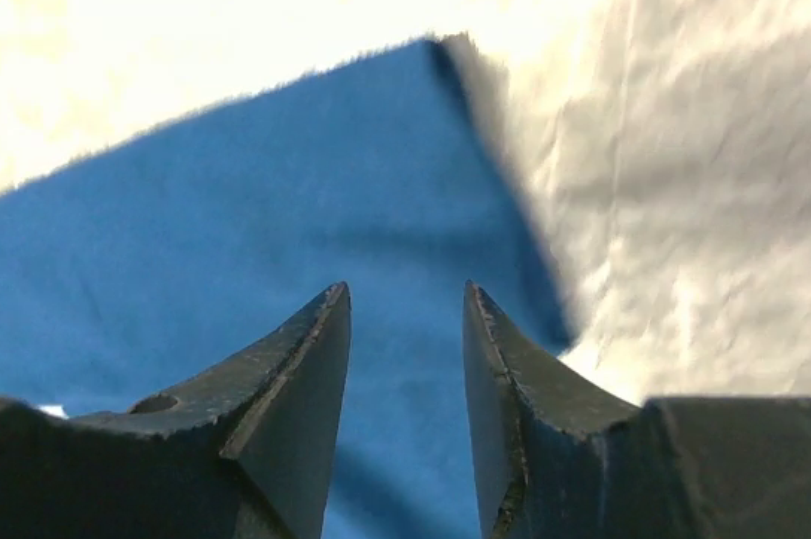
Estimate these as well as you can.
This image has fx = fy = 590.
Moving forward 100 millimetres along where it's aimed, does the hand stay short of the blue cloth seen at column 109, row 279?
No.
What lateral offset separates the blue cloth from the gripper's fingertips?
Left 132 millimetres.
